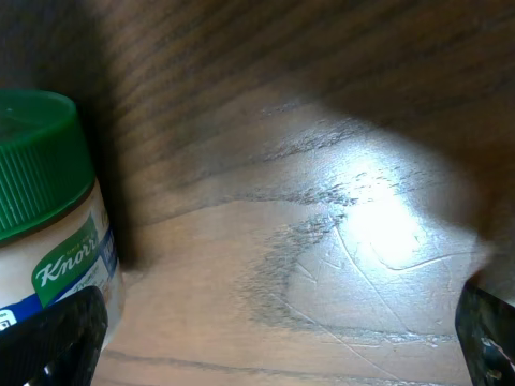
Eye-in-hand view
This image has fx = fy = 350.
the round green-lidded jar from fingertips, gripper axes = 2.4 in to the left, 0.9 in up, 0.0 in back
